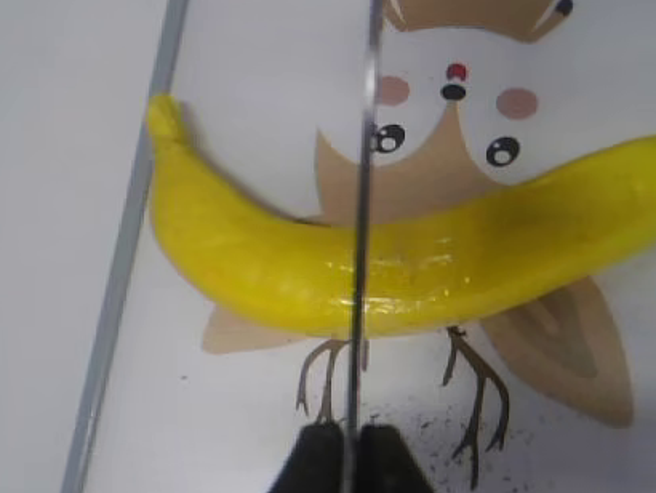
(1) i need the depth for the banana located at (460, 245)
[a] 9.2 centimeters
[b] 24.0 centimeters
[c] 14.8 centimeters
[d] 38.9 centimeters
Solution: [b]
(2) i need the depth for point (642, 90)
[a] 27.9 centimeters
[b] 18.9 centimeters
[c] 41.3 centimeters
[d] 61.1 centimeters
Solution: [a]
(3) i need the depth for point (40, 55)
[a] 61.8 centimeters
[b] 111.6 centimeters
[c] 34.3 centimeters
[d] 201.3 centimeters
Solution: [c]
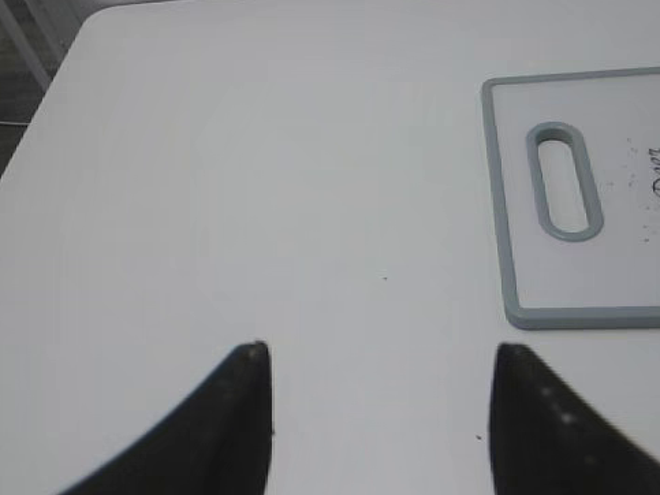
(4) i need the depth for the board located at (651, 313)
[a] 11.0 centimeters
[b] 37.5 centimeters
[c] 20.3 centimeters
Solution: [b]
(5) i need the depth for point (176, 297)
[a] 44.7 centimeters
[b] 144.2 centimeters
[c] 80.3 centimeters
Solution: [a]
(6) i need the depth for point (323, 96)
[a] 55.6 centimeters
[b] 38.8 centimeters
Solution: [a]
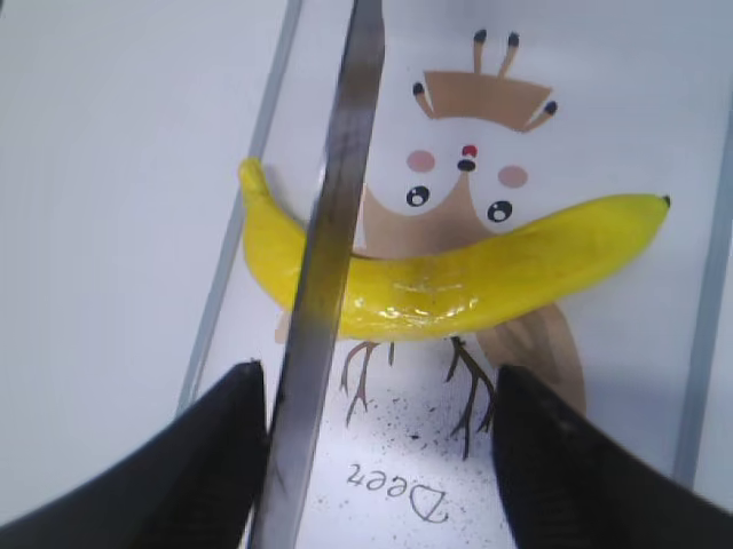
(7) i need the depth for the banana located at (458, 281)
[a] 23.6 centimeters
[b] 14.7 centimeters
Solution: [a]
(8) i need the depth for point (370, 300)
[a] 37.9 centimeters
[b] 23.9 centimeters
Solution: [b]
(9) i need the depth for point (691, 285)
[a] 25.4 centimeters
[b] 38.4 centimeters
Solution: [a]
